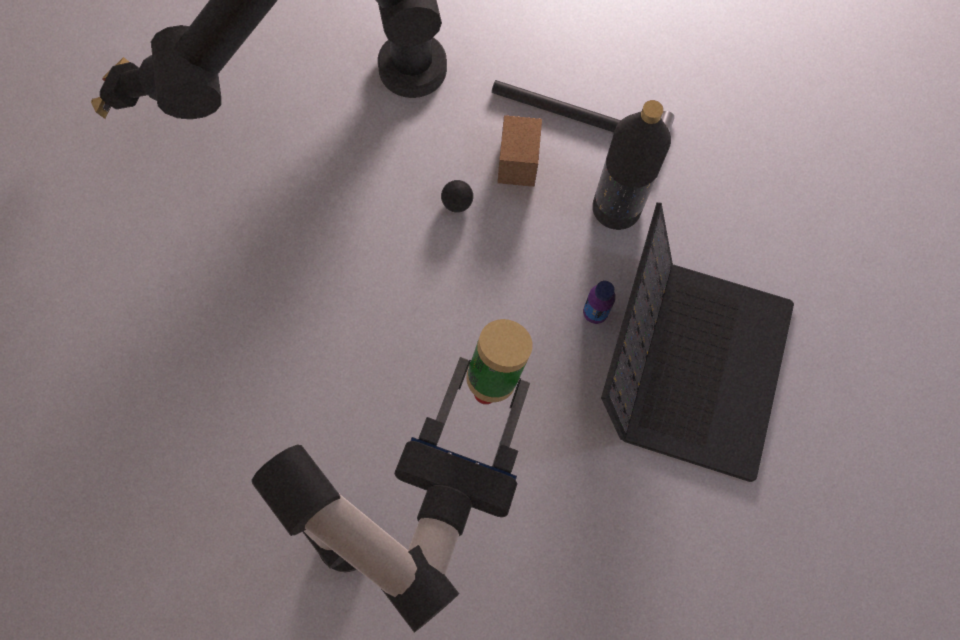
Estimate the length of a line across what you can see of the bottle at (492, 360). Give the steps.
Actual size: about 6.1 cm
Edges: (473, 353), (522, 371)
Size in pixels = sqrt((522 - 473)^2 + (371 - 353)^2) = 52 px
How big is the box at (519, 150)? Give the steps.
Actual size: about 11.5 cm
Edges: (516, 184), (523, 117)
Size in pixels = sqrt((523 - 516)^2 + (184 - 117)^2) = 67 px
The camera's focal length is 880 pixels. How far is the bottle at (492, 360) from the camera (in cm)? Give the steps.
Distance = focal length * actual size / size in pixels = 880 * 6.1 / 52 = 103.2 cm
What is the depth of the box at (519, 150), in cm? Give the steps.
Distance = focal length * actual size / size in pixels = 880 * 11.5 / 67 = 151.0 cm
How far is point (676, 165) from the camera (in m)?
1.591
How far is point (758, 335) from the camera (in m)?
1.470
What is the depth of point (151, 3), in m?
1.686
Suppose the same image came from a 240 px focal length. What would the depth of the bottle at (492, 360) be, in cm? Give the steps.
Distance = focal length * actual size / size in pixels = 240 * 6.1 / 52 = 28.2 cm
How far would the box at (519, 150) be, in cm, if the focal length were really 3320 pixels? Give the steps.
Distance = focal length * actual size / size in pixels = 3320 * 11.5 / 67 = 569.9 cm
